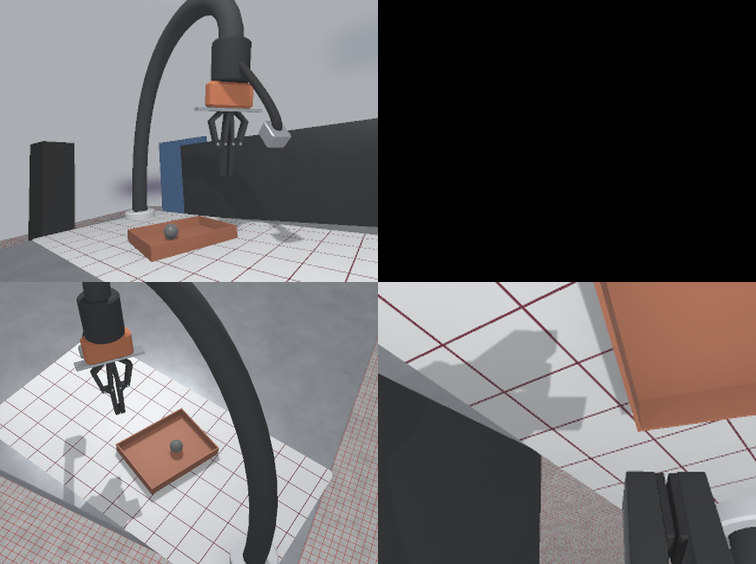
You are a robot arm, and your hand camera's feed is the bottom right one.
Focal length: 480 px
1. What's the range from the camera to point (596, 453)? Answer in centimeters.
Approx. 36.0cm
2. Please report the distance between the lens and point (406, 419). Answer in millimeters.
Approx. 664mm
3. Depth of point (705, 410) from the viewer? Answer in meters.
Approx. 0.280m
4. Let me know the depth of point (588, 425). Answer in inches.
Approx. 12.8in
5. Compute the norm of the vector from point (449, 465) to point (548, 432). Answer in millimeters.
Approx. 393mm
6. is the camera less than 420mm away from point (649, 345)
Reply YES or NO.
YES
